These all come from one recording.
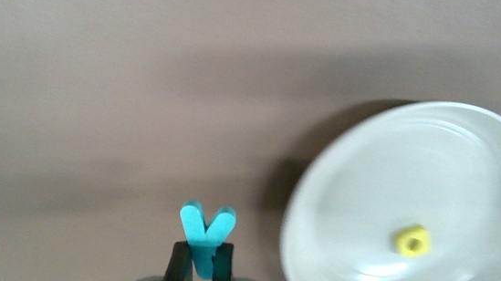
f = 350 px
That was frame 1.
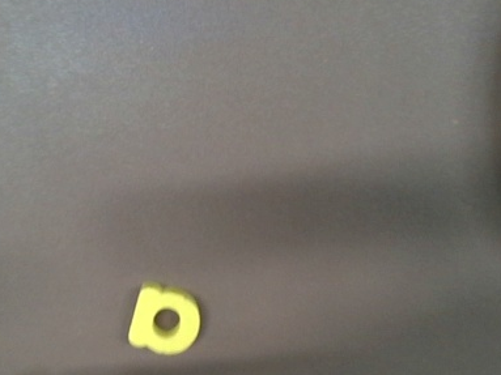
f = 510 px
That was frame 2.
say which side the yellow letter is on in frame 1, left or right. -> right
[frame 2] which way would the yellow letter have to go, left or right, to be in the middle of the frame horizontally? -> right
